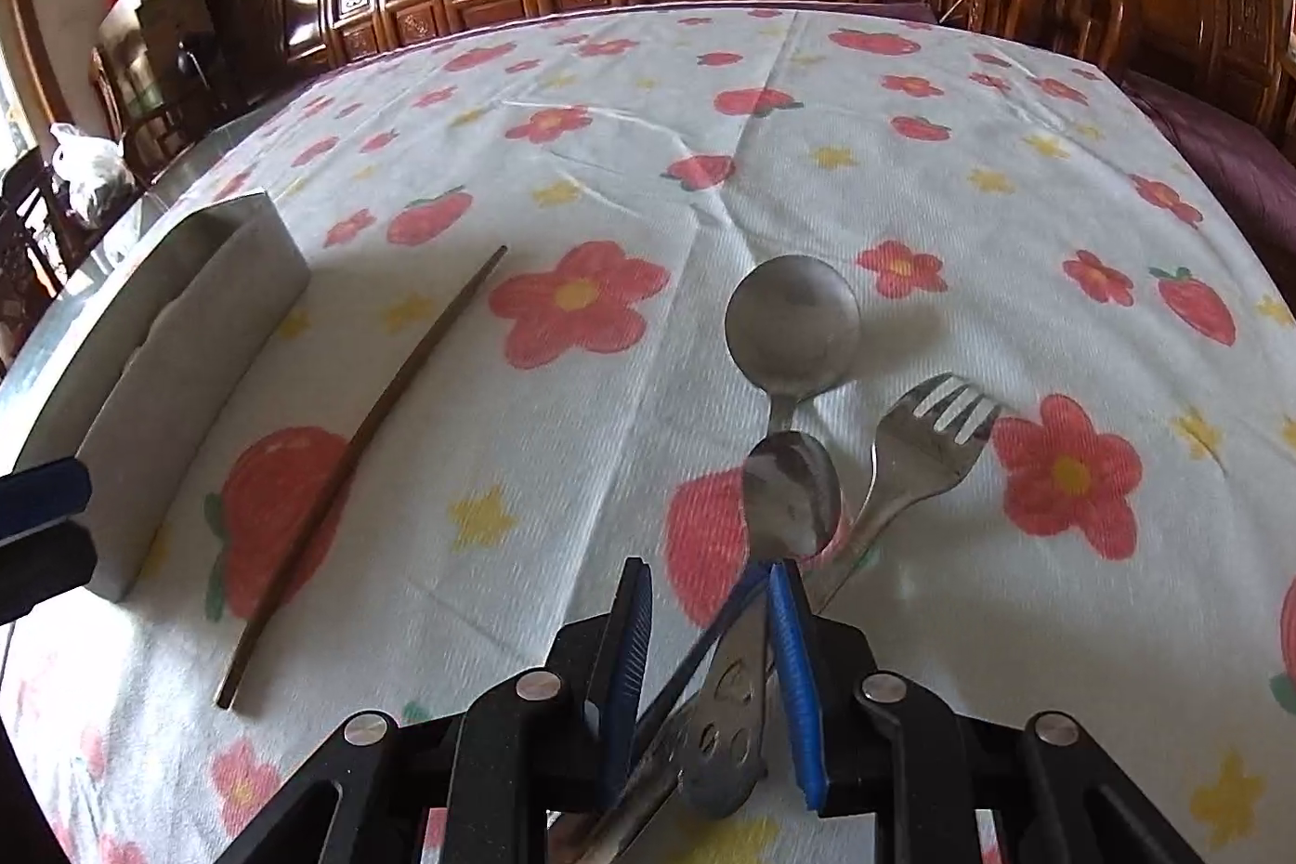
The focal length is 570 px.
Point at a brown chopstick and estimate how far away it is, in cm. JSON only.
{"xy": [412, 367], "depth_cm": 18.9}
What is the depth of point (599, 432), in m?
0.167
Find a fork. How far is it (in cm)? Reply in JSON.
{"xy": [922, 454], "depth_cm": 13.9}
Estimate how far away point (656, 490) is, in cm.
15.5
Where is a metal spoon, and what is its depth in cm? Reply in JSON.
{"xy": [793, 329], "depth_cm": 16.8}
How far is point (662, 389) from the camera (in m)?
0.175
